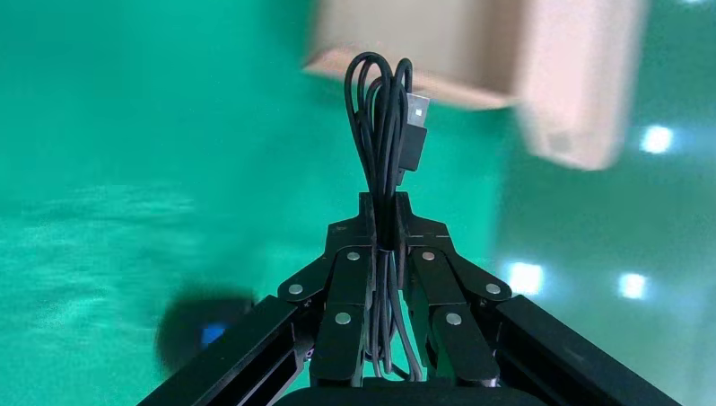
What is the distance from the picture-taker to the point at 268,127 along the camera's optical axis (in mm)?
302

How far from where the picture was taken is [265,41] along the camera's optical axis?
0.966ft

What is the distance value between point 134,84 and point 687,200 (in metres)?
0.659

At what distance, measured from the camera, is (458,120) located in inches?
14.39

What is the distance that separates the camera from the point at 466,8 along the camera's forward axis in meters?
0.360

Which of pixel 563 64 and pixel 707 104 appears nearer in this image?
pixel 563 64

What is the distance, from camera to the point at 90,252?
0.267 m

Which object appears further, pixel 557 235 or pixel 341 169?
pixel 557 235

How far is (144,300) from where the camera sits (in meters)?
0.282

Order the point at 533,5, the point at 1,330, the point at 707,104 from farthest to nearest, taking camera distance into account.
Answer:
the point at 707,104, the point at 533,5, the point at 1,330

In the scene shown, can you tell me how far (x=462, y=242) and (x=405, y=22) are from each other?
20.9 centimetres

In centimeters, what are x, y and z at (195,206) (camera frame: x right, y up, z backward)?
(-12.0, -0.2, -28.9)

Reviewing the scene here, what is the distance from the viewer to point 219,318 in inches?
11.92

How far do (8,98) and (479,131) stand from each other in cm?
35.9

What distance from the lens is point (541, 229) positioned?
42.2cm

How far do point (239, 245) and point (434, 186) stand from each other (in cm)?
18.0

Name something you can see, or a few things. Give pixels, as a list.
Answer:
- mouse cable [382, 119]
- USB connector [417, 119]

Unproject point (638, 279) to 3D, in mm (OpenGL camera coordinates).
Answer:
(363, -99, -499)
